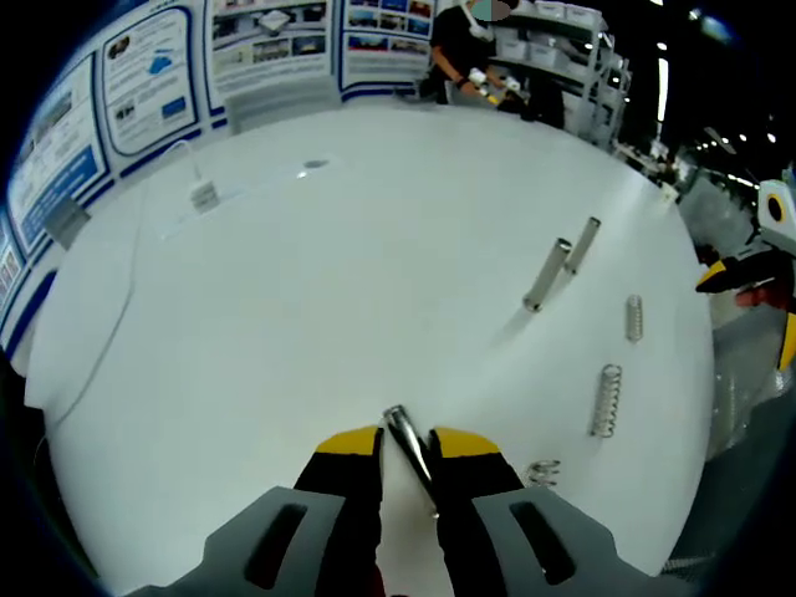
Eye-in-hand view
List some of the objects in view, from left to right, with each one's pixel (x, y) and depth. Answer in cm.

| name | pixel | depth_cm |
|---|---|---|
| white power adapter | [203, 194] | 23.2 |
| metal spring | [541, 473] | 10.3 |
| metal spring | [606, 409] | 11.7 |

